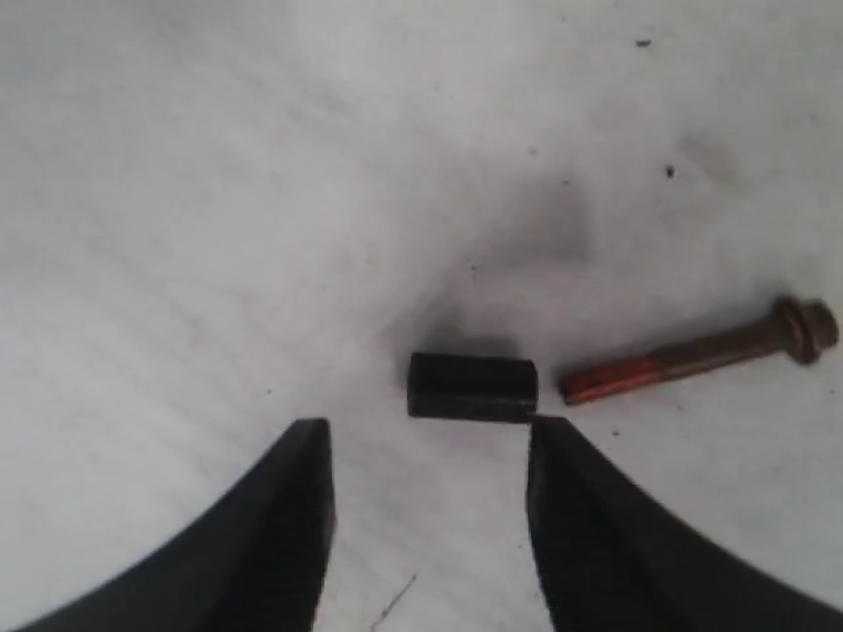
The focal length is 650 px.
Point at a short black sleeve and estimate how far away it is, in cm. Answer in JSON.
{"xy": [473, 387], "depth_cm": 17.4}
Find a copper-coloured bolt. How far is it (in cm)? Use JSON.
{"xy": [698, 350], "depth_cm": 18.6}
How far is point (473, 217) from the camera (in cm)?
18.7
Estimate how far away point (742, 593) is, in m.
0.066
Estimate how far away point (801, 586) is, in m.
0.202
